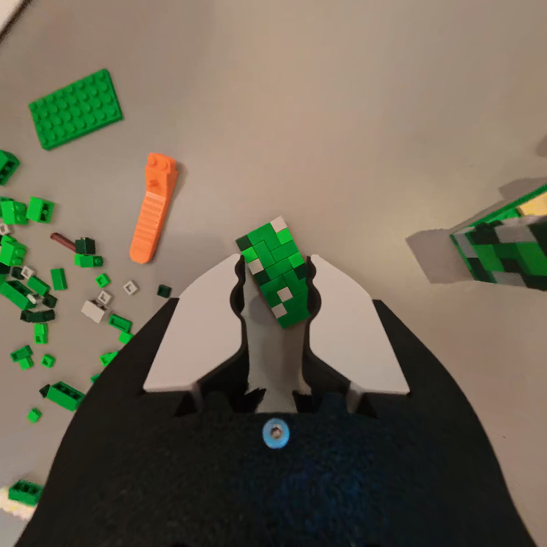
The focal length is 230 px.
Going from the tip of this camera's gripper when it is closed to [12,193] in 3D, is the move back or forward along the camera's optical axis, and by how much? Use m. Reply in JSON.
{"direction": "forward", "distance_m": 0.029}

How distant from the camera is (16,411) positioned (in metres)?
0.188

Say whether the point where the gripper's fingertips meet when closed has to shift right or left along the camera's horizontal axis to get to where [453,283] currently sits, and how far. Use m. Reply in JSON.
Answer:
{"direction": "right", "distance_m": 0.110}

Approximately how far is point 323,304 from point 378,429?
0.151 ft

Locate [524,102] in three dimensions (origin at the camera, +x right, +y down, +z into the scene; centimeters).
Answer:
(14.0, -9.5, 12.7)

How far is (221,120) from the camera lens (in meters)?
0.149

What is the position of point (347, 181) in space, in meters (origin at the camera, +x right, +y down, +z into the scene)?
(0.046, -0.057, 0.143)

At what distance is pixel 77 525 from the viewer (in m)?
0.038

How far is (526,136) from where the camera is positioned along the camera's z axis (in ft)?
0.423

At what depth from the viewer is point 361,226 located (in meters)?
0.145

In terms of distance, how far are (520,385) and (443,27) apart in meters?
0.214

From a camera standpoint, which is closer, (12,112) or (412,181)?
(412,181)

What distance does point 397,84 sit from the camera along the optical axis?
135 millimetres

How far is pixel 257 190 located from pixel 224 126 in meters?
0.046

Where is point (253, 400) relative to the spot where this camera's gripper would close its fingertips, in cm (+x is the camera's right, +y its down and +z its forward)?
(-1.5, 9.9, 1.8)

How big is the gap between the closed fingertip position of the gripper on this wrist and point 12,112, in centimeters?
22.1

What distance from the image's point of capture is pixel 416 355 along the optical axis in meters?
0.071

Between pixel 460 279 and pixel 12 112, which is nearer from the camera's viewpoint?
pixel 460 279

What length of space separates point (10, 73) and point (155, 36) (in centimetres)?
11.3

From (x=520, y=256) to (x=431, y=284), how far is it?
4.6cm

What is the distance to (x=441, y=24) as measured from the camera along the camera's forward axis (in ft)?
0.424

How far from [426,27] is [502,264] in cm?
13.8

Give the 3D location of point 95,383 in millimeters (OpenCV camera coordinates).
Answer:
(-49, 30, 63)

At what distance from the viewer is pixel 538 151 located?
5.07 inches

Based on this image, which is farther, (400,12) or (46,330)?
(46,330)
